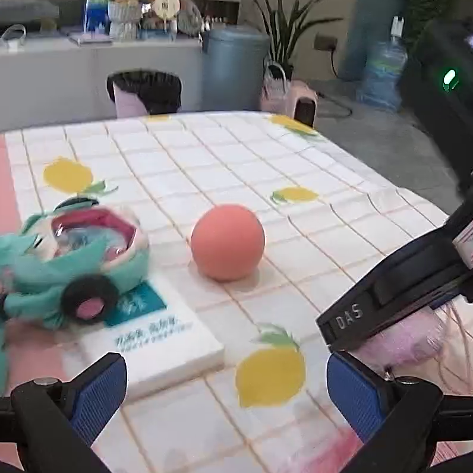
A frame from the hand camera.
- If every pixel's x is replaced by the image width minus x, which side of the teal plush doll does the pink ball land on, right or left?
- left
- From the camera's view, the teal plush doll is on which side of the pink ball: left or right?
- left
